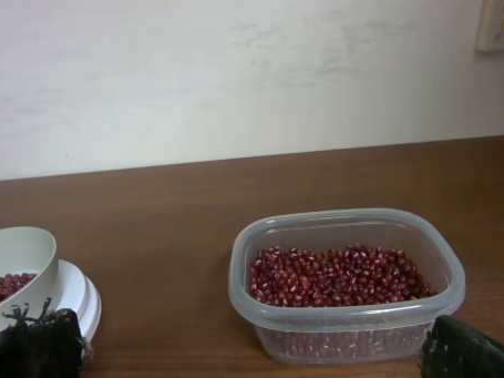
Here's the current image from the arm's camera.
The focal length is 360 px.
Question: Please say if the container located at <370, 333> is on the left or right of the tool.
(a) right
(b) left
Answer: (a) right

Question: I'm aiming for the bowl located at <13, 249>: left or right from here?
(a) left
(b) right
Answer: (a) left

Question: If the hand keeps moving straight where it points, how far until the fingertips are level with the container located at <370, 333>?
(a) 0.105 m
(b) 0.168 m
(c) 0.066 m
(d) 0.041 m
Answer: (a) 0.105 m

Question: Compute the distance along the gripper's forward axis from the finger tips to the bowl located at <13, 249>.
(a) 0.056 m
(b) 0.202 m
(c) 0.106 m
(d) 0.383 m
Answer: (b) 0.202 m

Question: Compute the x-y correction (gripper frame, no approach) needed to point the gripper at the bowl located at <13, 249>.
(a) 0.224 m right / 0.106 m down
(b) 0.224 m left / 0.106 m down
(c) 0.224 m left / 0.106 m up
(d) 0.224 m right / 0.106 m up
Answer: (b) 0.224 m left / 0.106 m down

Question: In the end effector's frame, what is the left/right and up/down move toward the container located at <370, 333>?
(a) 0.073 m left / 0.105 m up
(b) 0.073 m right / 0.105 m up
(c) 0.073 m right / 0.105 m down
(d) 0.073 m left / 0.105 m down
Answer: (c) 0.073 m right / 0.105 m down

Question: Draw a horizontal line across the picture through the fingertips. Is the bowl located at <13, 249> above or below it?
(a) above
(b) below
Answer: (a) above

